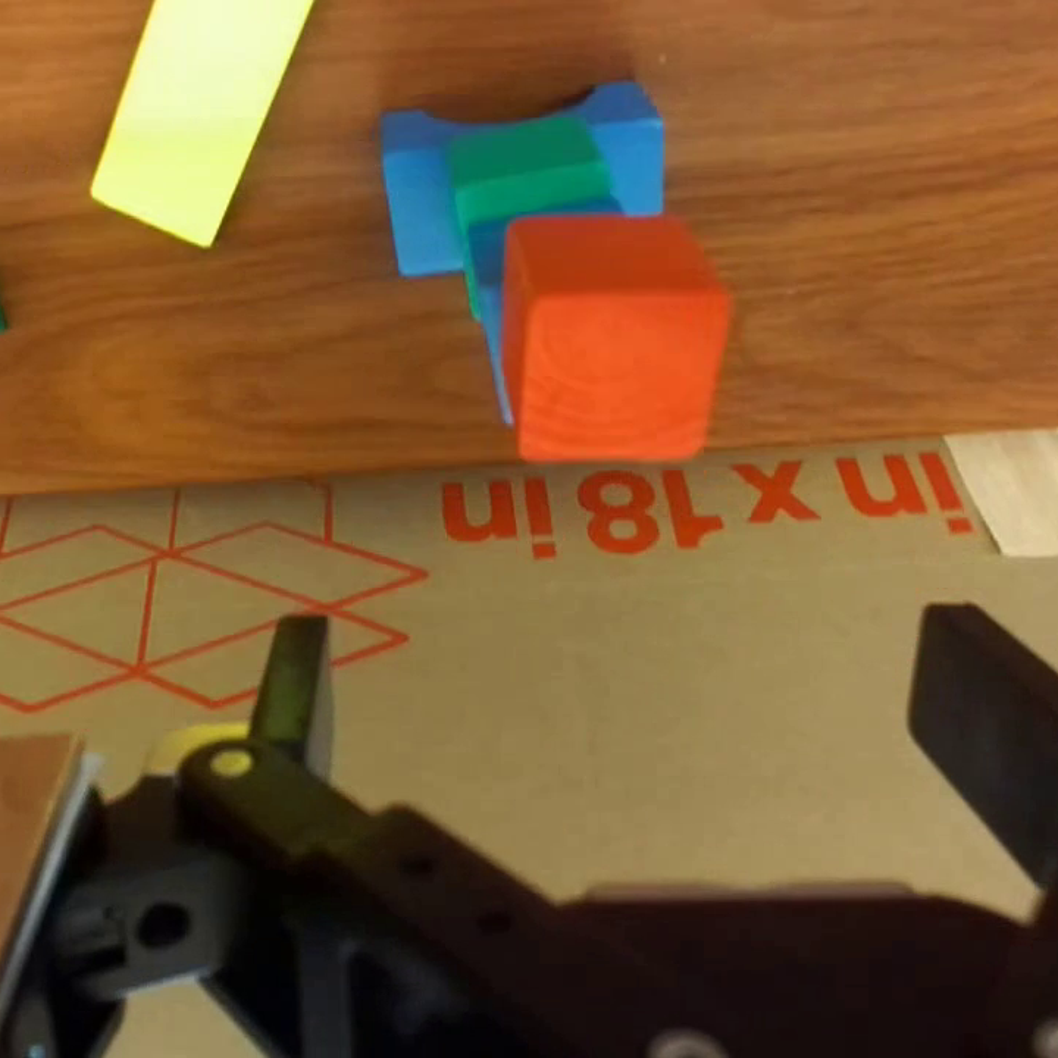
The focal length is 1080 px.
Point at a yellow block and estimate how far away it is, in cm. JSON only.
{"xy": [197, 119], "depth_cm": 24.1}
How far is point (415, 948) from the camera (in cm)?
8.2
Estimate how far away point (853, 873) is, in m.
0.26
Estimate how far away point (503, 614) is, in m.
0.31
